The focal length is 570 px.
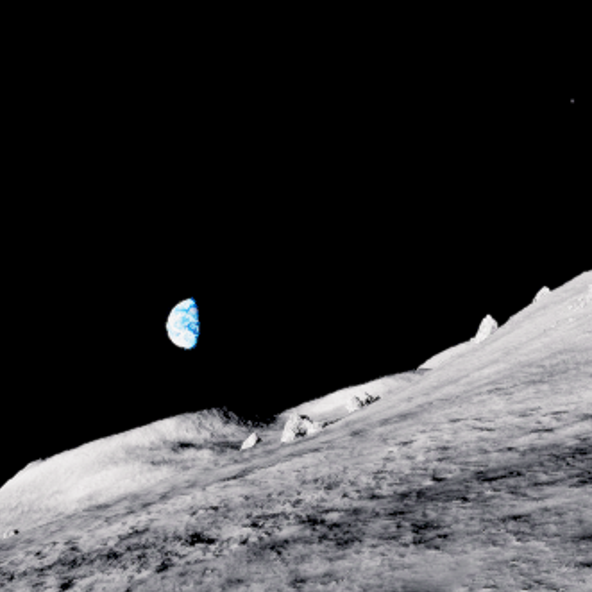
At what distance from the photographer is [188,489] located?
50233mm

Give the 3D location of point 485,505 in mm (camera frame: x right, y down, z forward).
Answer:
(3916, 4350, 11037)

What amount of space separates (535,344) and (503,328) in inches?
845

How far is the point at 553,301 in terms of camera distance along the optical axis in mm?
66811

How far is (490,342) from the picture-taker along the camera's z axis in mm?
66866

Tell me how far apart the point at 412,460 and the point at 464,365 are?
43.8 m

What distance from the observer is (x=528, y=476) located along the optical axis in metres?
12.3

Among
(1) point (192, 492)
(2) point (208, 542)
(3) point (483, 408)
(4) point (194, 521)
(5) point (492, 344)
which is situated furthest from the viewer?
(5) point (492, 344)

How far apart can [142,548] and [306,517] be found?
9224 millimetres

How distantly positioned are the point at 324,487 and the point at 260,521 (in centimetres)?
375

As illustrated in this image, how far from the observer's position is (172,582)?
1396 centimetres

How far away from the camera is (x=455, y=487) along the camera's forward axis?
13.9 m

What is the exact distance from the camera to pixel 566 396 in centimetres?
2262

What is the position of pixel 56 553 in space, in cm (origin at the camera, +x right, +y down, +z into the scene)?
(-1319, 1465, 3266)

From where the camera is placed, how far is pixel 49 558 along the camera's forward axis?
101 ft

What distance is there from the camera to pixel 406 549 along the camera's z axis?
9757 mm

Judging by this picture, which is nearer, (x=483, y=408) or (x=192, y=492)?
(x=483, y=408)

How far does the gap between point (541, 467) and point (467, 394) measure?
26277 mm

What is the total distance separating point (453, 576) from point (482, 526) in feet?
7.46

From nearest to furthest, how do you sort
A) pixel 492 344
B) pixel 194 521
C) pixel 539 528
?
pixel 539 528 → pixel 194 521 → pixel 492 344

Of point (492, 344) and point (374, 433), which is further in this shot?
point (492, 344)

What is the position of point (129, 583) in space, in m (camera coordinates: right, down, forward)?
(-4.46, 7.99, 15.67)

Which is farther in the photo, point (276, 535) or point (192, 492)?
point (192, 492)
